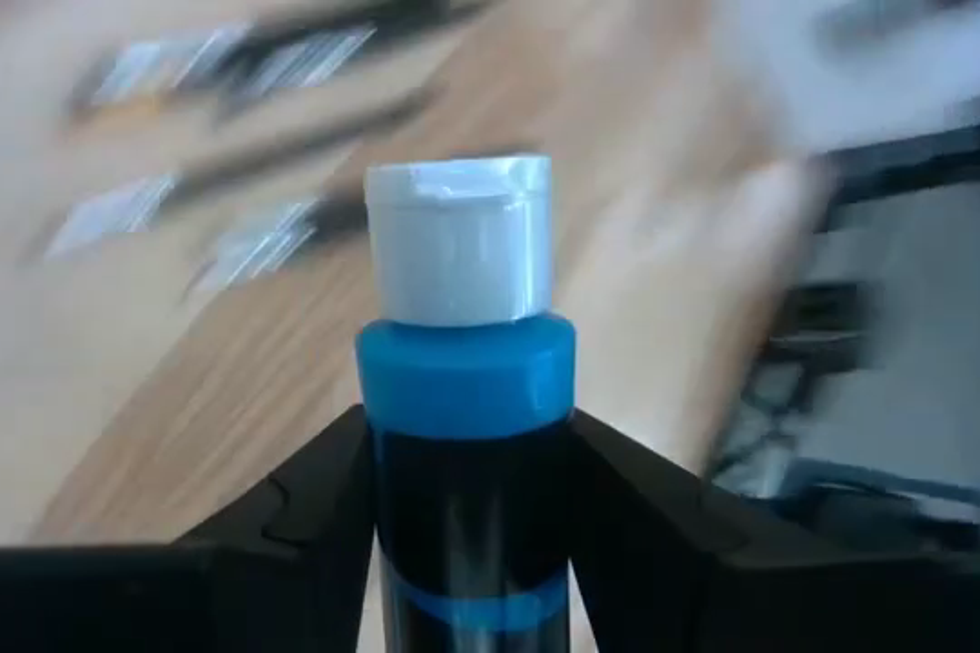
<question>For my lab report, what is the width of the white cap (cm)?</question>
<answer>2.6 centimetres</answer>
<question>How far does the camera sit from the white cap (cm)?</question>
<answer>7.6 centimetres</answer>
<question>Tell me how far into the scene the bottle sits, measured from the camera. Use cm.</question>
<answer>8.0 centimetres</answer>
